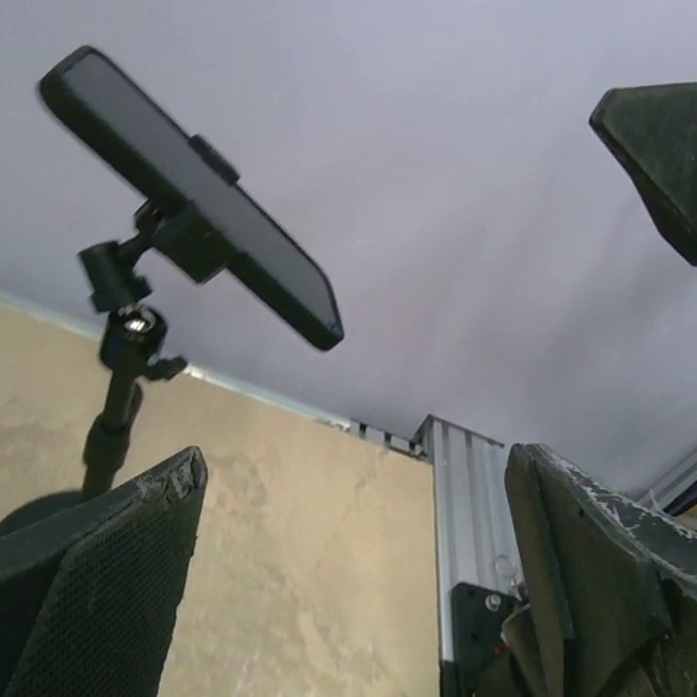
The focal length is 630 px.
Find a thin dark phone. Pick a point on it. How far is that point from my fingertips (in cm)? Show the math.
Where the fingertips would meet: pixel (368, 460), depth: about 14.8 cm
Thin dark phone: pixel (103, 108), depth: about 21.6 cm
Ahead = object depth - fingertip depth = 21.6 - 14.8 = 6.8 cm
Right of the fingertips: about -9.6 cm
Down from the fingertips: about -11.1 cm
Total distance = sqrt(ahead^2 + right^2 + down^2) = sqrt(6.8^2 + (-9.6)^2 + (-11.1)^2) = 16.2 cm
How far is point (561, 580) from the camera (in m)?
0.121
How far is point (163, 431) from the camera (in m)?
0.525
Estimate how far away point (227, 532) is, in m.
0.488
